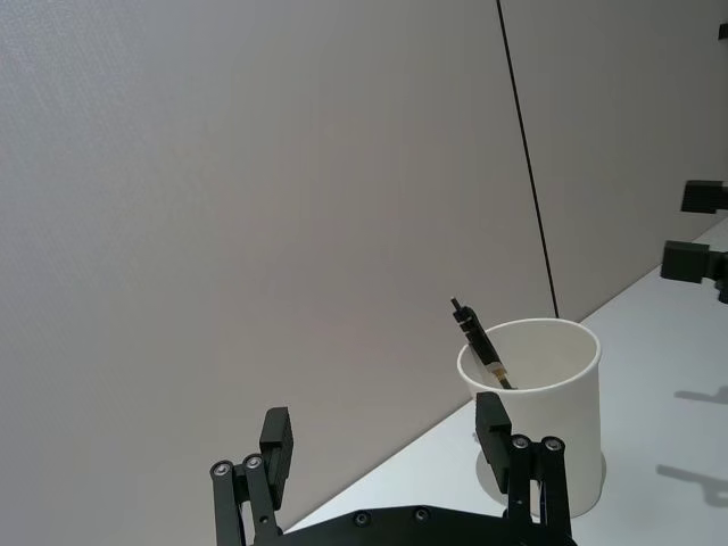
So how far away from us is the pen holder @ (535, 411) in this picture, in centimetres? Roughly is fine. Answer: about 25 centimetres
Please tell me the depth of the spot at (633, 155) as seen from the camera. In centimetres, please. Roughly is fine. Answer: about 53 centimetres
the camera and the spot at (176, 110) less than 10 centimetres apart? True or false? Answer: false
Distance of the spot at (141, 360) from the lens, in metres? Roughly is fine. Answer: about 0.28 metres
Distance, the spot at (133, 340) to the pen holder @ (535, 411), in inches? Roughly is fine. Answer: about 10 inches
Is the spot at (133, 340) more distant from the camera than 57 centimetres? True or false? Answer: false
